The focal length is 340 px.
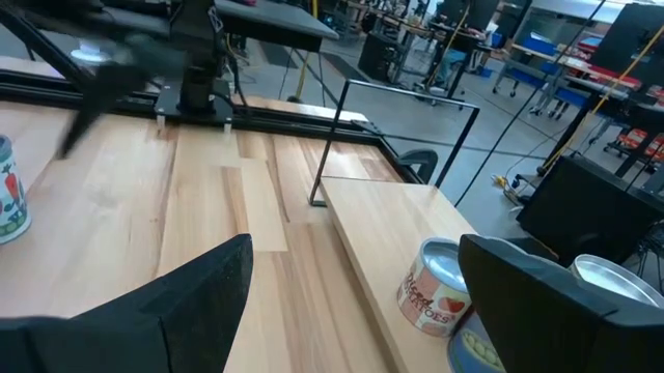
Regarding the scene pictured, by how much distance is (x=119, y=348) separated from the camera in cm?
4.9

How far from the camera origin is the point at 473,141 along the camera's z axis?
139.56 inches

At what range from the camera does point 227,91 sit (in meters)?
0.660

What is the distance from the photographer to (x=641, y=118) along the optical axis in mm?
2129

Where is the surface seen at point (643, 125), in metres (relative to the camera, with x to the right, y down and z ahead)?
(2.026, -0.403, 2.150)

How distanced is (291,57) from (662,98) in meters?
3.009

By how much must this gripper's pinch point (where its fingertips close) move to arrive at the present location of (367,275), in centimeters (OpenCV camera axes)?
(2.7, 6.7, 22.2)

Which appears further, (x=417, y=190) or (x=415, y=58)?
(x=415, y=58)

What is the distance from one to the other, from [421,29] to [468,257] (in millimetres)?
4187

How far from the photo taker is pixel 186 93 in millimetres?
569

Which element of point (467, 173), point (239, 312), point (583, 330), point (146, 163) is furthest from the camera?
point (467, 173)

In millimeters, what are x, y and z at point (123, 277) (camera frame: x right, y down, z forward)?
(-191, 83, 309)

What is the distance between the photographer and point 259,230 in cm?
41.0

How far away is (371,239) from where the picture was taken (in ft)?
1.239

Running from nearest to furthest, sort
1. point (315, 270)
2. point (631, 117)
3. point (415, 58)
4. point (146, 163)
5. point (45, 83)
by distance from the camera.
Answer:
point (315, 270)
point (146, 163)
point (45, 83)
point (631, 117)
point (415, 58)

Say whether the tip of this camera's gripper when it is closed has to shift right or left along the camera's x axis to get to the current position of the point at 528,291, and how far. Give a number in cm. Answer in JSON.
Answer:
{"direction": "right", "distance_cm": 3.4}

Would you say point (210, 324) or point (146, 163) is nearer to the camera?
point (210, 324)

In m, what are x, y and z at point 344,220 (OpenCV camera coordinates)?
(0.018, 0.038, 0.396)

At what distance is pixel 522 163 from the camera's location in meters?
3.320

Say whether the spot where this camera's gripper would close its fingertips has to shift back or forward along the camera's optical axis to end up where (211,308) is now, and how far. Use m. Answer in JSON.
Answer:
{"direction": "back", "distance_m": 0.032}

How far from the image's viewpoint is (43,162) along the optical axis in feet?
1.342

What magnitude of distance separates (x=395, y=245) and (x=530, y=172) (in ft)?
10.897

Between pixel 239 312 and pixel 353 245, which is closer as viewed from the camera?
pixel 239 312

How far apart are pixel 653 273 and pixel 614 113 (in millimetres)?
1052

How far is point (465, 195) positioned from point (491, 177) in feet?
1.876

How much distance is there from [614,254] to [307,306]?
86.68 inches

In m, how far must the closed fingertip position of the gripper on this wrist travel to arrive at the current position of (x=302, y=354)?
0.227
